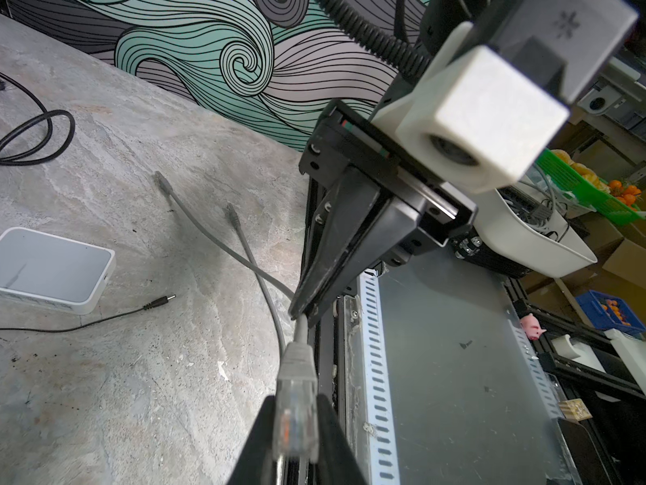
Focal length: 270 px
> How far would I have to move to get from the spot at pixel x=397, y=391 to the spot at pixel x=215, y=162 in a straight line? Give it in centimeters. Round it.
Approximately 46 centimeters
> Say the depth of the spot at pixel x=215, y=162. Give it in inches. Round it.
Approximately 19 inches
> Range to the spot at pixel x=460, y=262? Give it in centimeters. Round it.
Approximately 68 centimeters
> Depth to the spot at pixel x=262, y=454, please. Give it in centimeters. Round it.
Approximately 6 centimeters
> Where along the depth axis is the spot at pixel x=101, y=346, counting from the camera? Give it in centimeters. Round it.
Approximately 25 centimeters
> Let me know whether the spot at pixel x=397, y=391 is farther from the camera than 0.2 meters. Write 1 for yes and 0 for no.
1
